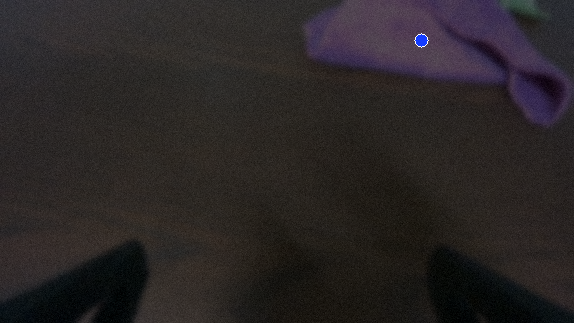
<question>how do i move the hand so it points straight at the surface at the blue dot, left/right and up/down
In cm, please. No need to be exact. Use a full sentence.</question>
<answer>In the plane at right angles to the fingers, the tool must move to align with the surface at the blue dot by 14 centimeters to the right and 6 centimeters up.</answer>
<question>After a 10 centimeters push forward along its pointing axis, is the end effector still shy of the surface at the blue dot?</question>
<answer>Yes</answer>
